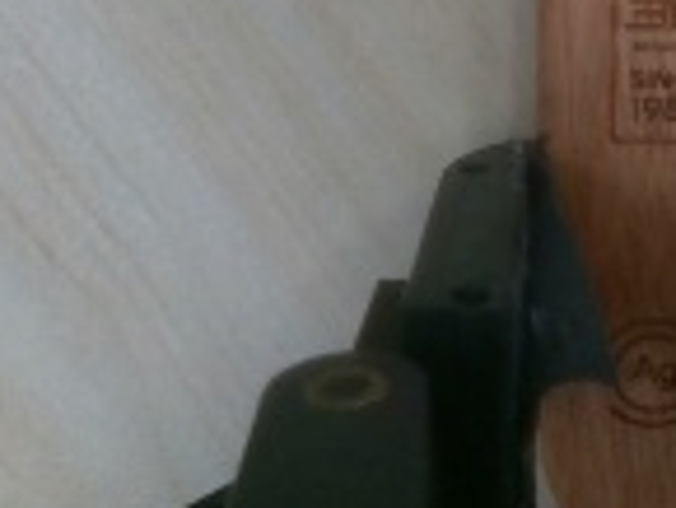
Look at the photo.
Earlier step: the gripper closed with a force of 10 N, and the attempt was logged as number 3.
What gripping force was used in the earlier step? 10 N
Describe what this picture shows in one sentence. A dark gripper is next to a brown wooden object with dark printed markings, with a pale, streaked surface behind them.
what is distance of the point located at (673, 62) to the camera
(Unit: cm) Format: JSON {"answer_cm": 8.4}
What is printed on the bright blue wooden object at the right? The wooden object is brown, not bright blue, and it has dark lettering including "Ag" in a circle.
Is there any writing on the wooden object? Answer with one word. Yes
